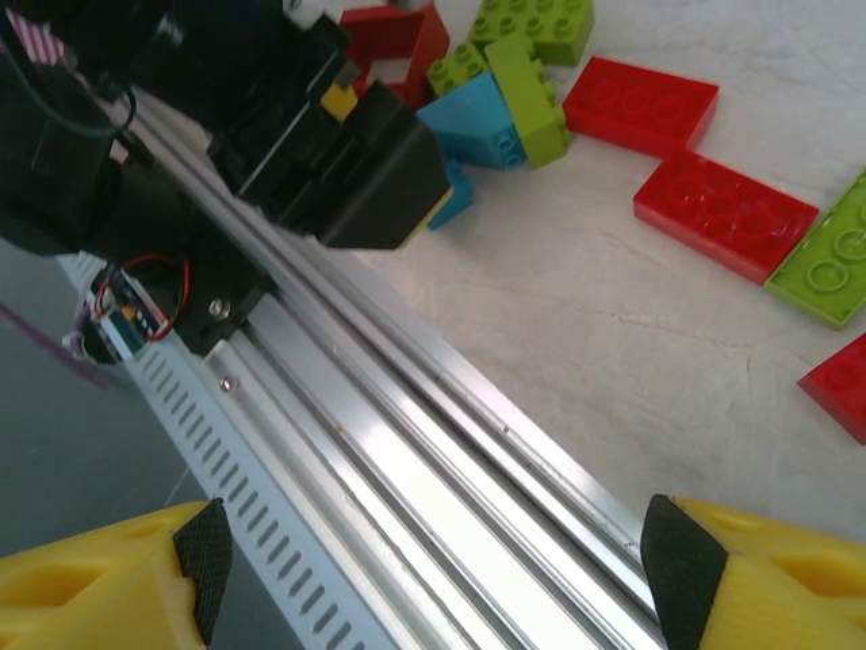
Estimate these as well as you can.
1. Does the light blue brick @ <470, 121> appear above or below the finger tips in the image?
Above
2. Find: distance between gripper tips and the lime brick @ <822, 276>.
20.5 cm
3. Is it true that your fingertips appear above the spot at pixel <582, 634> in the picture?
Yes
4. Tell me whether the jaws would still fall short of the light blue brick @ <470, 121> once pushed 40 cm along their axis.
No
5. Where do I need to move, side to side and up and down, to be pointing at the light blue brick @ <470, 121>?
Right 2.0 cm, up 4.7 cm
